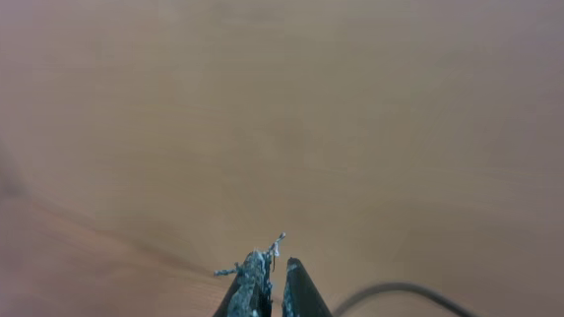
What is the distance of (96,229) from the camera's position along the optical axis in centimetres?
71.7

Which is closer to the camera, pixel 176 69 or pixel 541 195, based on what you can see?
pixel 541 195

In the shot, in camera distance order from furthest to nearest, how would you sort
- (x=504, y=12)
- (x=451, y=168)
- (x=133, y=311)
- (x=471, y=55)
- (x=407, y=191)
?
(x=133, y=311)
(x=407, y=191)
(x=451, y=168)
(x=471, y=55)
(x=504, y=12)

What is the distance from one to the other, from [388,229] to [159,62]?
331 mm

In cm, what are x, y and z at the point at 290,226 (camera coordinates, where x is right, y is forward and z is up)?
(1.2, 42.0, -8.9)

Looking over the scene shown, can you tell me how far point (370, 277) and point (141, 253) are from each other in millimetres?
463

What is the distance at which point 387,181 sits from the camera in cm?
32.1

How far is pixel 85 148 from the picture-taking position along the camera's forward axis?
1.886ft

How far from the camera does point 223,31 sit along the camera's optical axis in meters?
0.324

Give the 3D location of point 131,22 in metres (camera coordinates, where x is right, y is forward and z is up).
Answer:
(-0.180, 0.376, 0.163)

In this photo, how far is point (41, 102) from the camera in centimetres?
57.1

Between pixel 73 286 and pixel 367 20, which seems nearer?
pixel 367 20

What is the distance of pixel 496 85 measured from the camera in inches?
9.36

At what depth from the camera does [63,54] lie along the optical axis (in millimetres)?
471

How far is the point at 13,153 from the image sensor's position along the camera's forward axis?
75.1 centimetres

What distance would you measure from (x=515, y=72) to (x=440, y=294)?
0.252 meters

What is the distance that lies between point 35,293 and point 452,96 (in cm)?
73.3

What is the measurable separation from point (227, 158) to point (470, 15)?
0.970ft

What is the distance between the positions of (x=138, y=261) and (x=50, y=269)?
18.0cm

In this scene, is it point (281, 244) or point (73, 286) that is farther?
point (73, 286)

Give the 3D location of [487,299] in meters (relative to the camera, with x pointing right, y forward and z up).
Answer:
(0.215, 0.333, -0.148)

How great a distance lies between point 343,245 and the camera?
0.392 m

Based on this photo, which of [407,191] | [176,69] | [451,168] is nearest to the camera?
[451,168]
